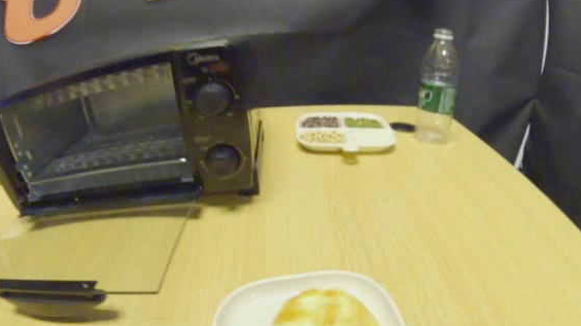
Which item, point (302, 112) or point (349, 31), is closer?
point (302, 112)

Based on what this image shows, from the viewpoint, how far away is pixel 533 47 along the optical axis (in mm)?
710

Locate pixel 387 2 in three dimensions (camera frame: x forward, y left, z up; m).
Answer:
(0.725, -0.229, 0.482)

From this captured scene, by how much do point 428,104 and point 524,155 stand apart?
0.604 m

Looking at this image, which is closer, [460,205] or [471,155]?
[460,205]

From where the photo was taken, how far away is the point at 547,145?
0.735m

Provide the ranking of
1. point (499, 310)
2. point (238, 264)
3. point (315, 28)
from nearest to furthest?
1. point (499, 310)
2. point (238, 264)
3. point (315, 28)

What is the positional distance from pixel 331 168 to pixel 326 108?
0.268 meters

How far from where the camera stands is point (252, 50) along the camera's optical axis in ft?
2.511

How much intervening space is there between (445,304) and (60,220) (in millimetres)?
462

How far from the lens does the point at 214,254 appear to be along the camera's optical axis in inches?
11.54

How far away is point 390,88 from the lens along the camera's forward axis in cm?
81.6

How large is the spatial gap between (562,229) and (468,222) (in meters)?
0.137

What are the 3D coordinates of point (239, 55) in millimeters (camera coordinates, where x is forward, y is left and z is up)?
(307, 50, 123)

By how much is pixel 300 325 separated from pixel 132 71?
0.987 ft

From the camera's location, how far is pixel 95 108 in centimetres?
50.2

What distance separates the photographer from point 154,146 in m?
0.412

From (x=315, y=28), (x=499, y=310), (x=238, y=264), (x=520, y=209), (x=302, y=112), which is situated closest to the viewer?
(x=499, y=310)

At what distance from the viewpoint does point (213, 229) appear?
0.329m

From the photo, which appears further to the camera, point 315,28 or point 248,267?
point 315,28

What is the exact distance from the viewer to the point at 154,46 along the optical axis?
74.4 centimetres

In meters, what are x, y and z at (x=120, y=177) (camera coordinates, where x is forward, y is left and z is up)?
(0.358, 0.202, -0.009)

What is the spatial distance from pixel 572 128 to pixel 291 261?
0.851 m
